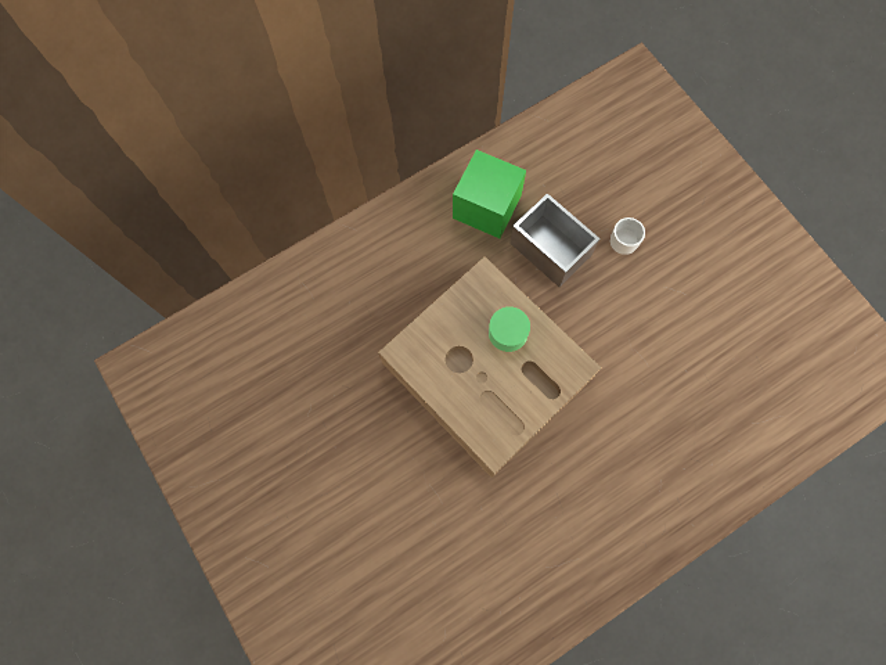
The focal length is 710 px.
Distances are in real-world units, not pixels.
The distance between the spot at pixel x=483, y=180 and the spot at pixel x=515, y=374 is 0.213 metres.
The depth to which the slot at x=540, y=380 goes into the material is 0.016 metres.
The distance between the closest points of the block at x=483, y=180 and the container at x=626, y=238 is 0.111 metres.
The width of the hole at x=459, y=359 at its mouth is 0.028 metres.
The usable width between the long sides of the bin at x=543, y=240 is 0.047 metres.
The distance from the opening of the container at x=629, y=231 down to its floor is 0.024 metres.
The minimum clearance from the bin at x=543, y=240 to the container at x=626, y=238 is 0.025 metres.
